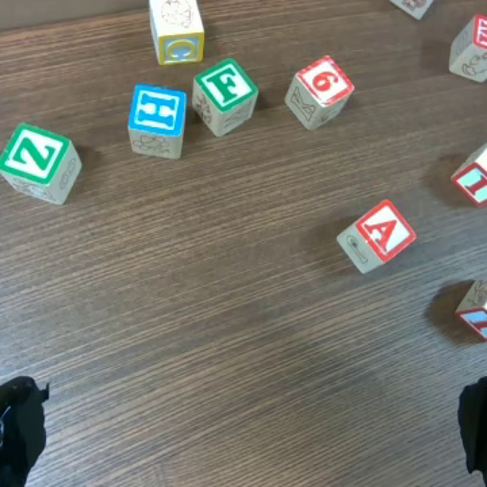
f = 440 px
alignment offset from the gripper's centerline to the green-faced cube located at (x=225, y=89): 21 millimeters left / 39 millimeters up.
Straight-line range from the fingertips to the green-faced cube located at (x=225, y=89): 215 millimeters.
